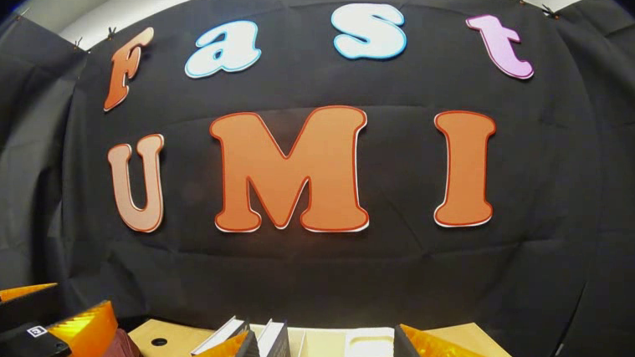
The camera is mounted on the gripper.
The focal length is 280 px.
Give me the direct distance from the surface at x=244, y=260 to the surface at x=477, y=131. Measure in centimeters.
65.5
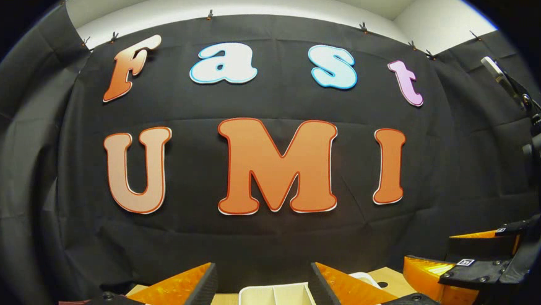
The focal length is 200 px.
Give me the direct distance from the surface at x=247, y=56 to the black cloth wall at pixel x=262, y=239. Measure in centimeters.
70.8
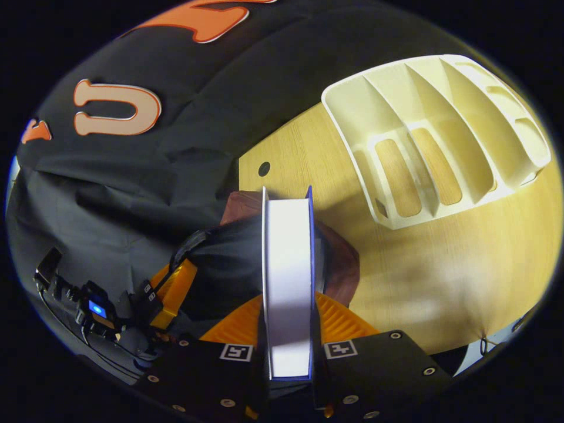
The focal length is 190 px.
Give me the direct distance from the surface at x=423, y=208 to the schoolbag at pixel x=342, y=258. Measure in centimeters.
18.5
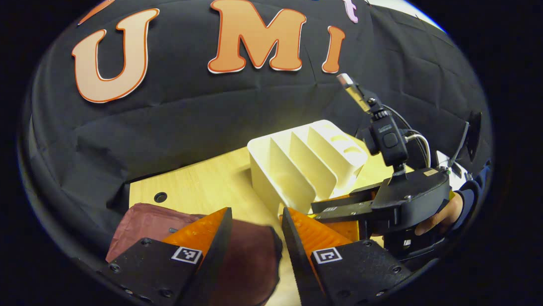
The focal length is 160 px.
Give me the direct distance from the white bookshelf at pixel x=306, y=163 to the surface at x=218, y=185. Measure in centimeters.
32.8
